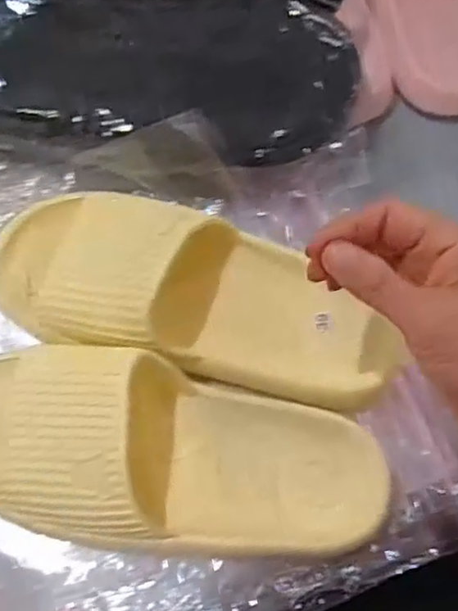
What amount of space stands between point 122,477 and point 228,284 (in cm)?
14.3

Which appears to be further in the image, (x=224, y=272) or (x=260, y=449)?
(x=224, y=272)

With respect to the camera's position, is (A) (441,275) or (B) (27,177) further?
(B) (27,177)

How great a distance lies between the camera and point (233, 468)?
365 mm

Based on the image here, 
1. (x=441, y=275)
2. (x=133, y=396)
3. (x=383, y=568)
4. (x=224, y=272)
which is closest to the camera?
(x=441, y=275)

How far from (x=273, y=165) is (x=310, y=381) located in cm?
15.0

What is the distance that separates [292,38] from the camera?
43.6 centimetres

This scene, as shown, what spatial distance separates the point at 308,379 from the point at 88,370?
0.135m

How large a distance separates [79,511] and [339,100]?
31.4cm

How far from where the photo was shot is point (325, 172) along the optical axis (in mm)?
454

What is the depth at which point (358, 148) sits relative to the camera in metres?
0.458

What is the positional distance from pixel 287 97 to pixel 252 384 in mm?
193

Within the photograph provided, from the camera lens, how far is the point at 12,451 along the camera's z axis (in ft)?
1.120

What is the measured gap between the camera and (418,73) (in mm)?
500

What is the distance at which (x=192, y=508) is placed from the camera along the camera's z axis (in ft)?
1.181

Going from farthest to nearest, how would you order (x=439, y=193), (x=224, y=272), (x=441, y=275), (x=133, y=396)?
(x=439, y=193) > (x=224, y=272) > (x=133, y=396) > (x=441, y=275)

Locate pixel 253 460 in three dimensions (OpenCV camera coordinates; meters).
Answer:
(0.014, 0.090, 0.365)

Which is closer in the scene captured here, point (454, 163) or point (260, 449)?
point (260, 449)

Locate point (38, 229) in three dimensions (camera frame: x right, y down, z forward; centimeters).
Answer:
(-11.8, -4.6, 39.6)

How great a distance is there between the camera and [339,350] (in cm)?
39.8

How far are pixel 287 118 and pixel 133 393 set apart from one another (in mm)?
222

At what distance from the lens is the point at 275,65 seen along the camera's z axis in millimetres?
434

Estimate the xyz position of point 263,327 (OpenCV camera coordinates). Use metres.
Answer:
(0.021, 0.015, 0.401)
